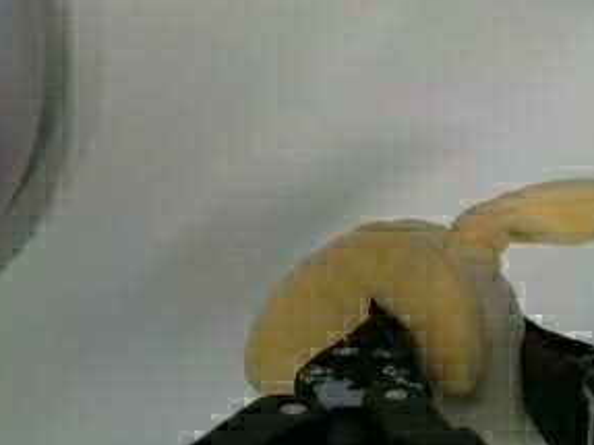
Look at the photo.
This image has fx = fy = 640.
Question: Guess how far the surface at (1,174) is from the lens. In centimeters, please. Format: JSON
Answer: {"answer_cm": 28.0}

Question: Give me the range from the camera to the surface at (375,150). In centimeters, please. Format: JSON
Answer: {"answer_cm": 27.1}

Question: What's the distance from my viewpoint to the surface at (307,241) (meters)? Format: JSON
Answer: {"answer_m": 0.272}

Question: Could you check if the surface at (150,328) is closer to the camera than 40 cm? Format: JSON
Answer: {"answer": true}

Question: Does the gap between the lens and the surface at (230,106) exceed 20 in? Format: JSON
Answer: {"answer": false}

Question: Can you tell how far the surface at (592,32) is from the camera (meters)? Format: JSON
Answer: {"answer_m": 0.263}

